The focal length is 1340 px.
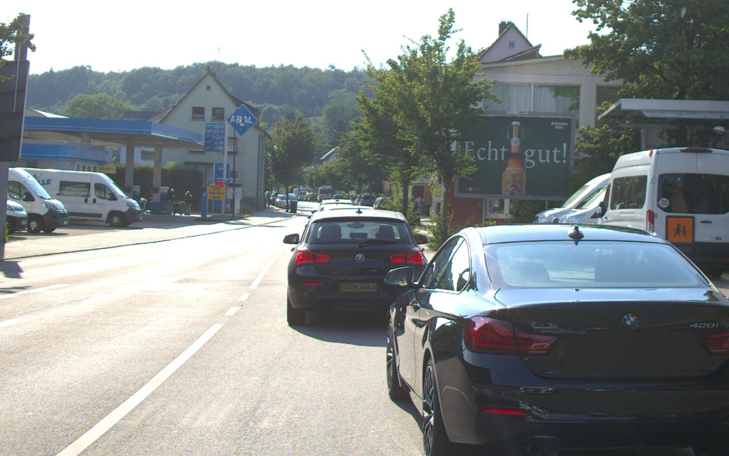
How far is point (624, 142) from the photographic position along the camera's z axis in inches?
1697

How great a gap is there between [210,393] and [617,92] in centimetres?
4061

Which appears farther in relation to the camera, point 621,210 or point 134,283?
point 621,210

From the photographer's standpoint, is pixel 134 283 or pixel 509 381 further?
pixel 134 283

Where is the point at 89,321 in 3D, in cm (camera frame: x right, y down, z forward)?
(-346, 116, 1688)

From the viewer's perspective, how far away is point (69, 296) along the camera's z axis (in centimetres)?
2103

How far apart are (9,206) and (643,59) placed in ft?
65.4

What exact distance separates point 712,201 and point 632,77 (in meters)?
15.0

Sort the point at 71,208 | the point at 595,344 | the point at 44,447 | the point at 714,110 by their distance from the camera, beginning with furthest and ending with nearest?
1. the point at 71,208
2. the point at 714,110
3. the point at 44,447
4. the point at 595,344

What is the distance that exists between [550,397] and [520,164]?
37476mm

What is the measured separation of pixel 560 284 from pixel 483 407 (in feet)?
3.55

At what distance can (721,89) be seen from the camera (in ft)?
143

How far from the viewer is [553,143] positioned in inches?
1709

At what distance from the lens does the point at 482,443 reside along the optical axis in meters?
6.45

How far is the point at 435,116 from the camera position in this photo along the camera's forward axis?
4082cm

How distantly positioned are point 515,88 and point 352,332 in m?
35.1

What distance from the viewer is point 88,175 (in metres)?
61.3

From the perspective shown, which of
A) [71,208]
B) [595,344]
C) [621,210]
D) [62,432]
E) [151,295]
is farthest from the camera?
[71,208]

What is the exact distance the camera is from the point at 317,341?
14584 mm

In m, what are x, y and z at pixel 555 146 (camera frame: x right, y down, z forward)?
(6.18, -2.59, 43.41)

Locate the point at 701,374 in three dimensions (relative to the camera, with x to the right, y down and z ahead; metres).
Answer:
(1.60, 0.69, 6.39)

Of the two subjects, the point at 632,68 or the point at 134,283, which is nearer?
the point at 134,283

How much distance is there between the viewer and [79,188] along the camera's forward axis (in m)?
61.1
